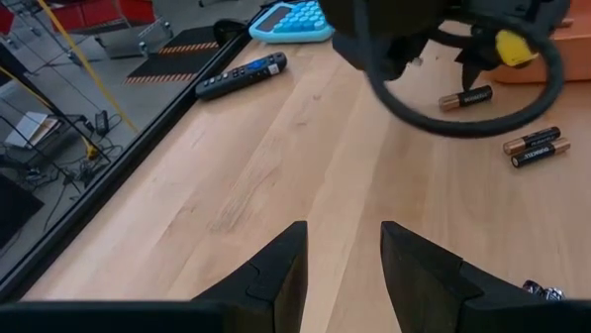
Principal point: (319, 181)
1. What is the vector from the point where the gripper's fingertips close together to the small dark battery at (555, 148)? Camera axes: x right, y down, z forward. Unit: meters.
0.175, -0.045, 0.139
